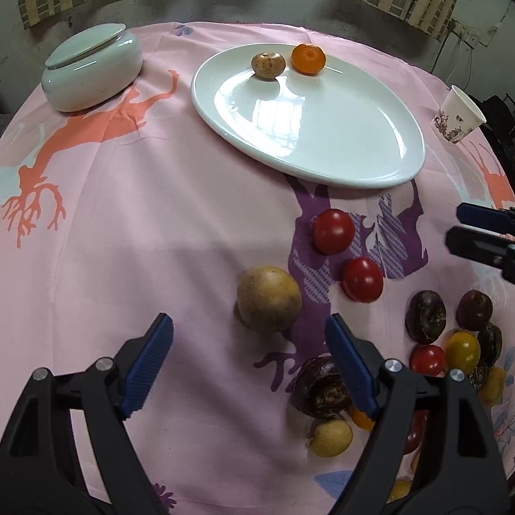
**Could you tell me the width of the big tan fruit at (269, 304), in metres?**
0.038 m

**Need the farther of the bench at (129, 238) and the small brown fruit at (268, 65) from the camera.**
The small brown fruit

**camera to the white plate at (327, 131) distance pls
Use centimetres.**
21.6 cm

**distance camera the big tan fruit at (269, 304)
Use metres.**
0.132 m

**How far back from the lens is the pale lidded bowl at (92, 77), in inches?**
6.8 in

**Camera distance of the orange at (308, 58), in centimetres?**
23.0 cm

